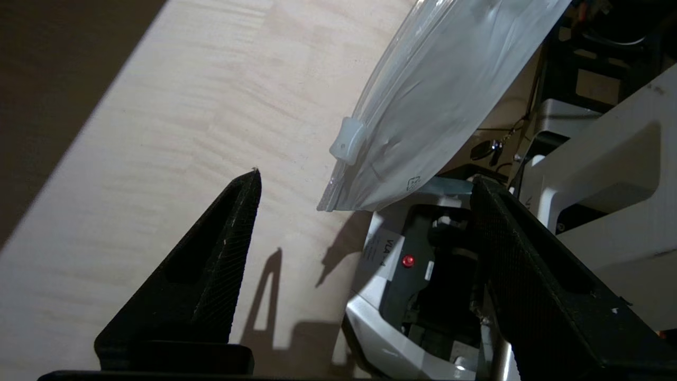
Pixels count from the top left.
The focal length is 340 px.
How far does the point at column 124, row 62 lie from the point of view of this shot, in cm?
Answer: 26.0 centimetres.
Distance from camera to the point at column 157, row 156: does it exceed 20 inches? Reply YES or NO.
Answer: NO.
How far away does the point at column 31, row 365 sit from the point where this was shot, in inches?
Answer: 7.5 inches.
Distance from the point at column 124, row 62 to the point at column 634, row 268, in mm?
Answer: 392 millimetres.
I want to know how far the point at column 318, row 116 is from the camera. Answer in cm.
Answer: 25.9 centimetres.
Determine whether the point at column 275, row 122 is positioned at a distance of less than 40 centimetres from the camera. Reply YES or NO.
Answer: YES.
